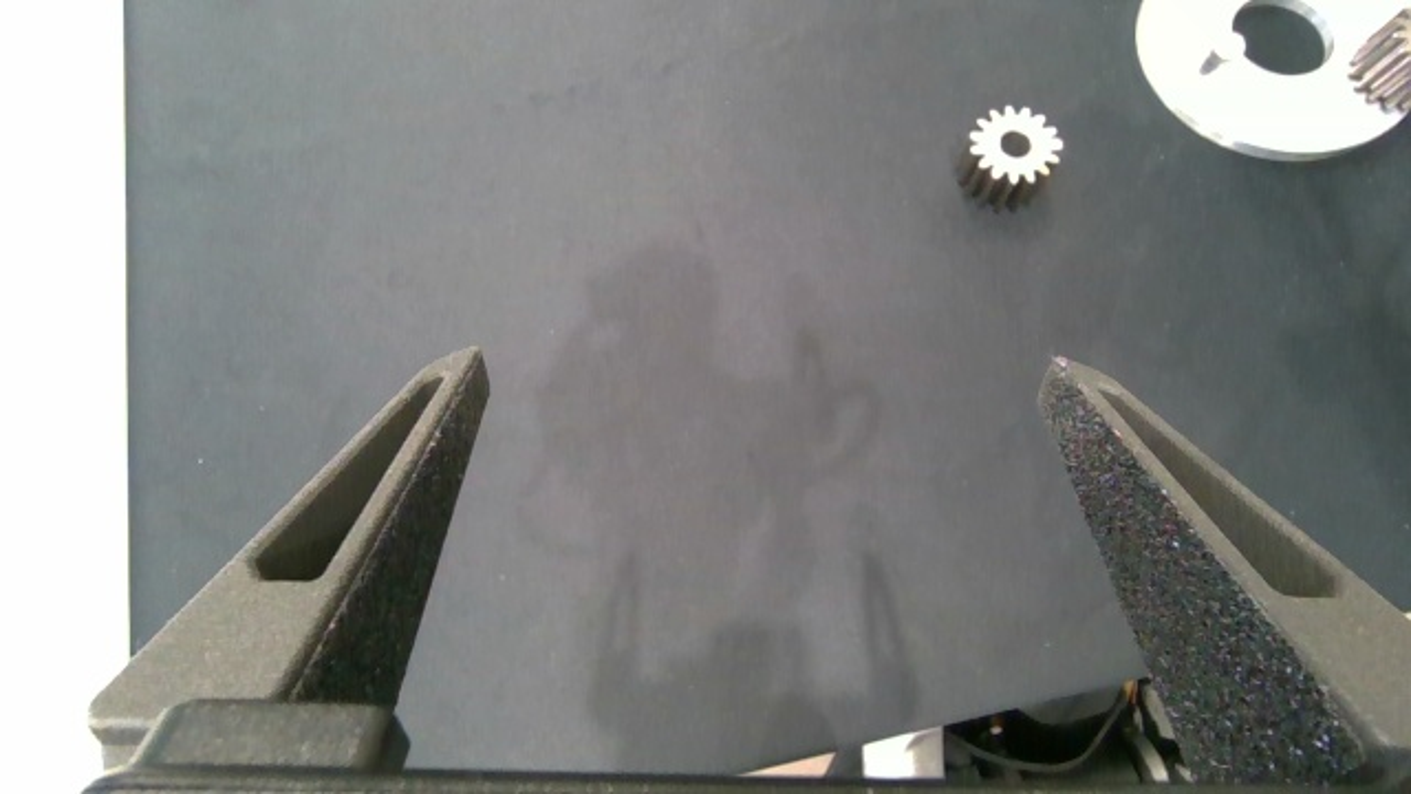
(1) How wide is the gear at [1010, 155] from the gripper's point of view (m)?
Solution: Roughly 0.040 m
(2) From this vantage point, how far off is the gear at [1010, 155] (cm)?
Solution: Roughly 34.7 cm
